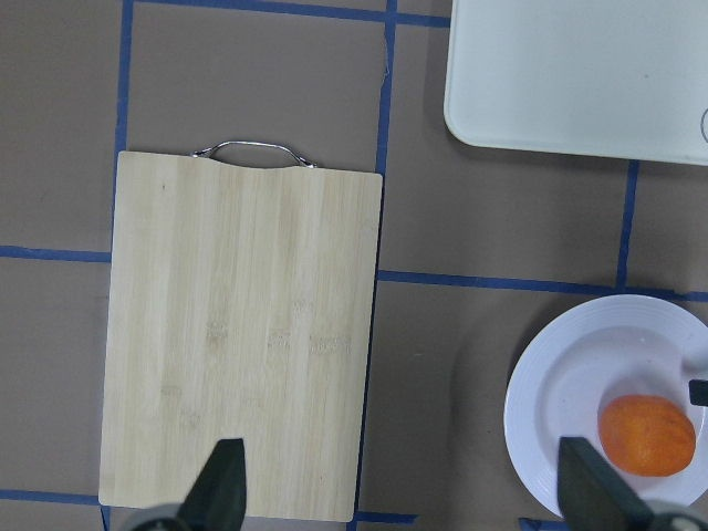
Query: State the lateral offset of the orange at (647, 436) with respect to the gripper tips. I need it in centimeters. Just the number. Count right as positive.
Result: 23.6
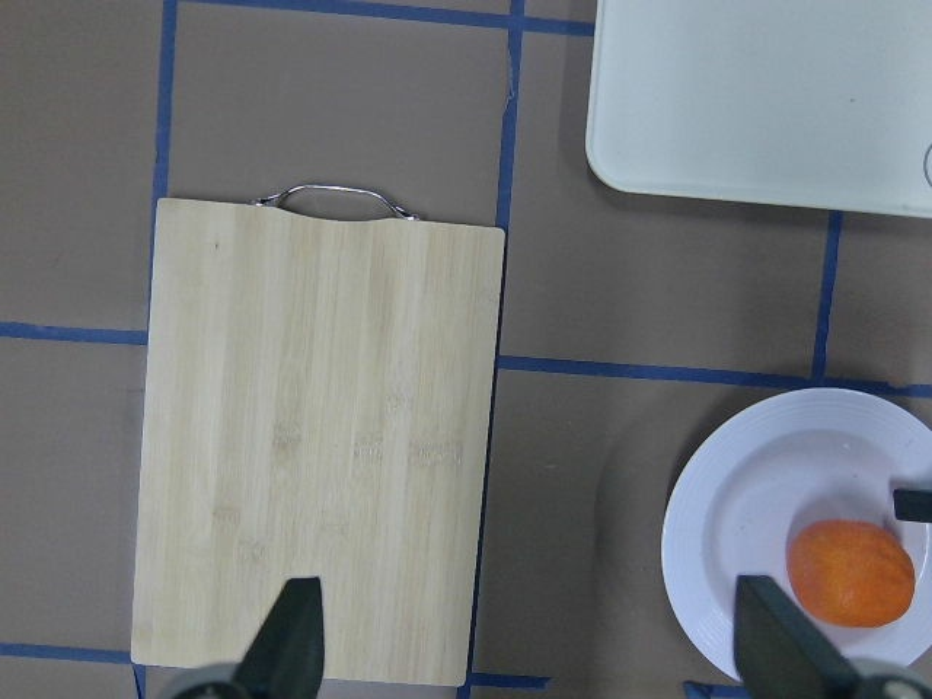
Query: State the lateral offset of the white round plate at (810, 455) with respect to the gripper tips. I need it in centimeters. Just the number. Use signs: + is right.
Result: 23.3
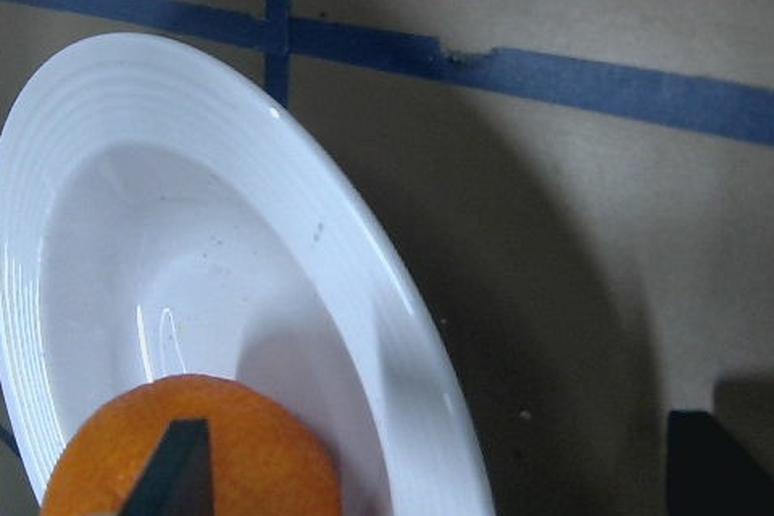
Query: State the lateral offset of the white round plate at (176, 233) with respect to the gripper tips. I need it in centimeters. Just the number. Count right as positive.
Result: -7.5
